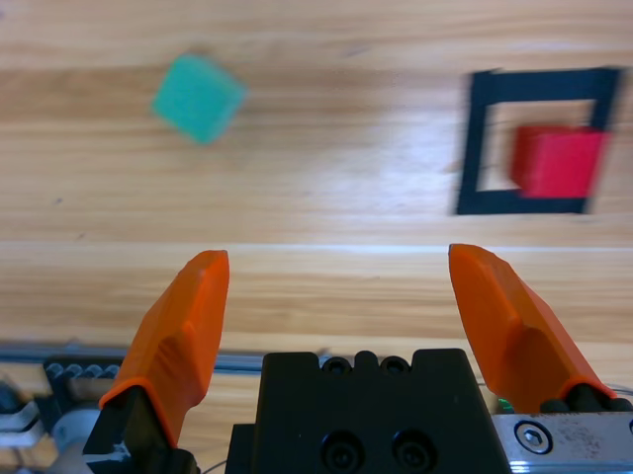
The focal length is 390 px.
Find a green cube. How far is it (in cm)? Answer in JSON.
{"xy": [199, 99], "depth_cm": 24.3}
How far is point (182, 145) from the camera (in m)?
0.297
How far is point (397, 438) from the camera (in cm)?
6.1
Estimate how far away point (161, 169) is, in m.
0.306
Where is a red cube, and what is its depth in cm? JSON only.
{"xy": [555, 160], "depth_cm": 24.2}
